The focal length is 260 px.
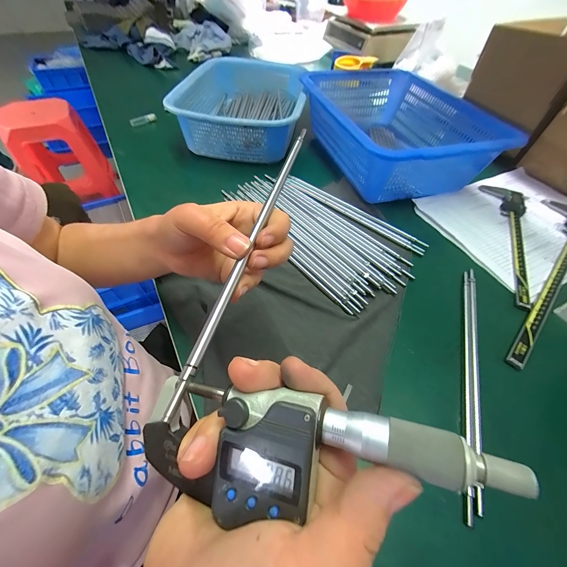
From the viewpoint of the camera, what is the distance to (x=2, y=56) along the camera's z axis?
1428 millimetres

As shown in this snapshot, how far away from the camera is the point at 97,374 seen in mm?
189

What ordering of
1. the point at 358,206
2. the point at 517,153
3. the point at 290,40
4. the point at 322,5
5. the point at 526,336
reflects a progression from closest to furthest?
the point at 526,336 → the point at 358,206 → the point at 517,153 → the point at 290,40 → the point at 322,5

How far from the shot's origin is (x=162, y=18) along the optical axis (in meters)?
0.913

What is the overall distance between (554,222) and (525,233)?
0.067 metres

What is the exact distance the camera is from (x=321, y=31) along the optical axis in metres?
0.920

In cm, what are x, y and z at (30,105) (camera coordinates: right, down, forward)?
(-105.4, -73.8, 108.0)

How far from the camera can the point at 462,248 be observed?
1.297ft

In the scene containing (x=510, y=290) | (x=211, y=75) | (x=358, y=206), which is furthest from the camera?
(x=211, y=75)

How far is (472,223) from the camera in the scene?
0.434 m

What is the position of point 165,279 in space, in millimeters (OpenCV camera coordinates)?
(-151, -5, 332)

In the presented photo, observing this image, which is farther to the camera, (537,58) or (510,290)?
(537,58)

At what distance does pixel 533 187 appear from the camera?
19.34 inches

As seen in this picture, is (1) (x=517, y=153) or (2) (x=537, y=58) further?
(1) (x=517, y=153)

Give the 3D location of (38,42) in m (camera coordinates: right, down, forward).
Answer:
(-1.379, -1.355, 1.464)

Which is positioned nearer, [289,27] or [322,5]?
[289,27]

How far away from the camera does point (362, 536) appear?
3.33 inches

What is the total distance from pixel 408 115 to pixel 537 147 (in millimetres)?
248

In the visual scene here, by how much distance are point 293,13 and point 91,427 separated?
1.391m

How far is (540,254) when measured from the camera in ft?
1.269

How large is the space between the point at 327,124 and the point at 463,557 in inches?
23.04

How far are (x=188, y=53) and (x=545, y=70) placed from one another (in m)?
0.906

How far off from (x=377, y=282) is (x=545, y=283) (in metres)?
0.233
